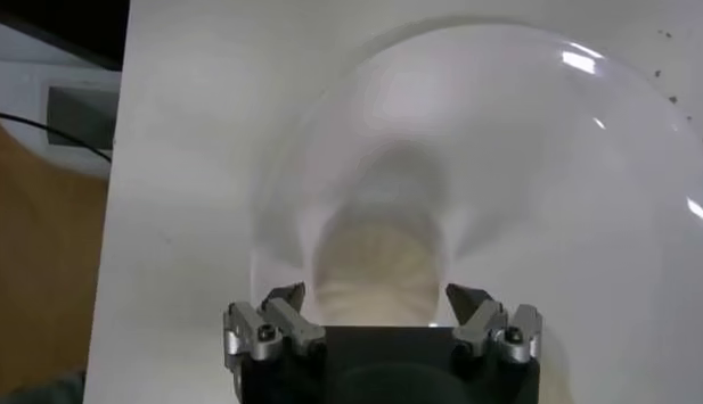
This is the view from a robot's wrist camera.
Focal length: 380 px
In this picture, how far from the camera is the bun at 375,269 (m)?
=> That's 0.252 m.
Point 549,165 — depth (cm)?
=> 26.2 cm or so.
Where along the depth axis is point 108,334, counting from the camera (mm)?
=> 255 mm or so.
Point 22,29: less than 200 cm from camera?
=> yes
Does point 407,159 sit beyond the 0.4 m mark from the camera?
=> no
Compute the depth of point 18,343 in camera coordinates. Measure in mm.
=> 1017 mm.
